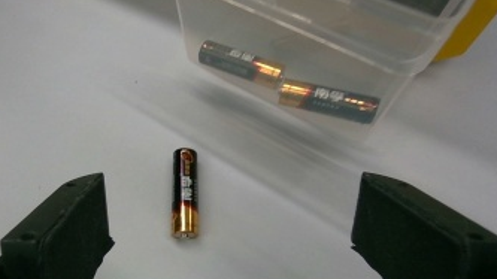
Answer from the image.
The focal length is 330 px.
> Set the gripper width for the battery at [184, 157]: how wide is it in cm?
Roughly 1.3 centimetres
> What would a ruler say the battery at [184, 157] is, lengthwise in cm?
Roughly 5.0 centimetres
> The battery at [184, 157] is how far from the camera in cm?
Roughly 18.1 centimetres
